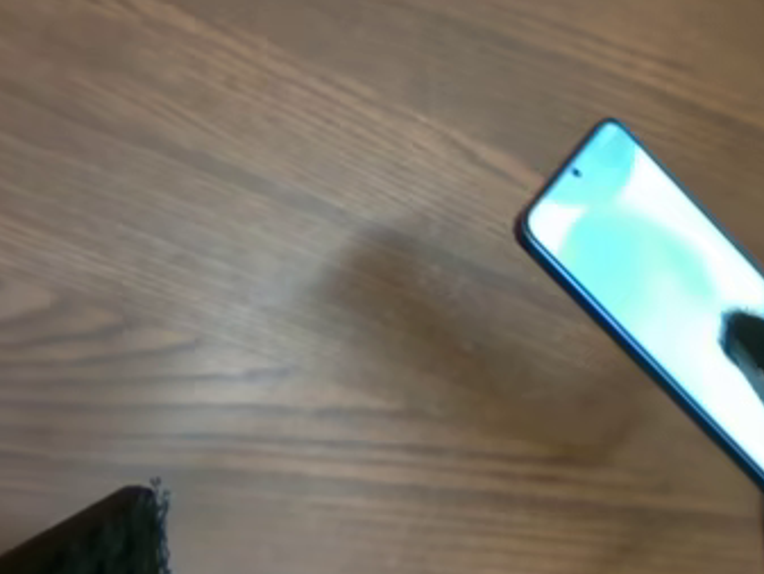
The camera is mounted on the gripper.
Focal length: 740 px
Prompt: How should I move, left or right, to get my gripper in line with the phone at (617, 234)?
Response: Right

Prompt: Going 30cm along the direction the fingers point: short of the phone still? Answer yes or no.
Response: No

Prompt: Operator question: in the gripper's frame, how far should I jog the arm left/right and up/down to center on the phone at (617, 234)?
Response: 4.9cm right, then 3.7cm down

